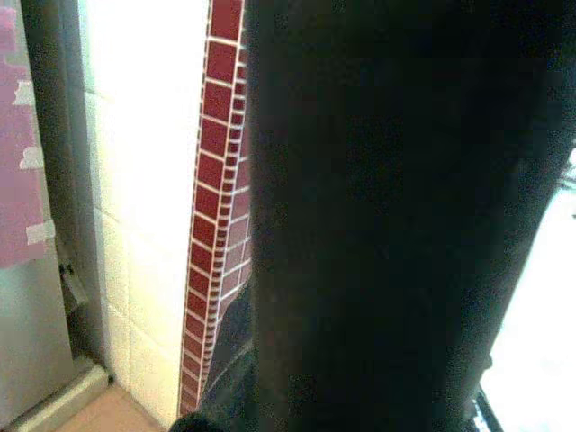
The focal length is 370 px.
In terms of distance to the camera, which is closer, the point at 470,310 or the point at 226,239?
the point at 470,310

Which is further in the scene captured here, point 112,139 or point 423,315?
point 112,139

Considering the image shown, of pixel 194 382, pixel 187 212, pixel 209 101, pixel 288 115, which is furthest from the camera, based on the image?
pixel 194 382

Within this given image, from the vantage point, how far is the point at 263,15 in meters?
0.062

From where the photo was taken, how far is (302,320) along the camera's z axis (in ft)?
0.236

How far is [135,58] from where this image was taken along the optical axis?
568 mm

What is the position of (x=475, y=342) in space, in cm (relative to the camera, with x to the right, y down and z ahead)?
(3.8, 2.6, 7.2)

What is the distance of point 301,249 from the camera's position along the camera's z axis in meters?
0.071

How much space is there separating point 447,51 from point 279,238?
1.68 inches

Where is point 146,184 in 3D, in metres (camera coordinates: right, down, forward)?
(-0.239, -0.049, 0.638)

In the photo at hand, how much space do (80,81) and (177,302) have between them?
1.450 feet

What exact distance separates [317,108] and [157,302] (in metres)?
0.725

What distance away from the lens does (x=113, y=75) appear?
0.610m

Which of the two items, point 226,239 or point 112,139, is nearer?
point 226,239

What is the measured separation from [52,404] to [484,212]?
1.018 metres

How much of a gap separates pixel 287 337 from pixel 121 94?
64.5 cm

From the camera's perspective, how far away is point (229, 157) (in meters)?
0.493

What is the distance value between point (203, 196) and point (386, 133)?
49.6 centimetres

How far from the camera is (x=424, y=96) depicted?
0.190 feet

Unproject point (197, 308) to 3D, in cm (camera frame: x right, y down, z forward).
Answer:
(-14.6, 16.1, 62.0)

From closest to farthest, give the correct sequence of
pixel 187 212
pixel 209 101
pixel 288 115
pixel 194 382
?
pixel 288 115 < pixel 209 101 < pixel 187 212 < pixel 194 382

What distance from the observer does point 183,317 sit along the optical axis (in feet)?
2.197

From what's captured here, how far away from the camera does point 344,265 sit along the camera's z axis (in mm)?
69
